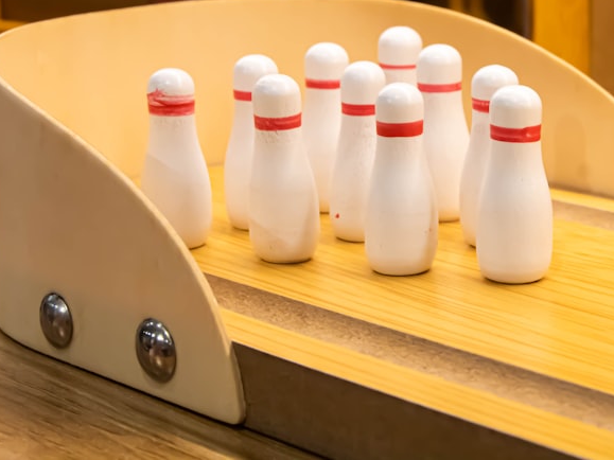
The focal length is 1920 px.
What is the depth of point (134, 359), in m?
0.330
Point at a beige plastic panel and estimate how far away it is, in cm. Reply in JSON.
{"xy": [104, 148], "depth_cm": 41.3}
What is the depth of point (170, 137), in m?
0.373
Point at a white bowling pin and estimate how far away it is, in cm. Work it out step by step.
Pixel: (514, 192)
Endpoints: (514, 86), (514, 281)
Apparent span = 281 - 86 = 195 px
Actual span ~ 3.5 cm
Distance = focal length * actual span / apparent span = 1920 * 3.5 / 195 = 34.5 cm
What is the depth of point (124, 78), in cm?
41.4
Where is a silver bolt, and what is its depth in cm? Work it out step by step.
Pixel: (155, 350)
Endpoints: (146, 318), (164, 381)
Apparent span = sqrt((164 - 146)**2 + (381 - 318)**2) = 66 px
Actual span ~ 1.1 cm
Distance = focal length * actual span / apparent span = 1920 * 1.1 / 66 = 32.0 cm
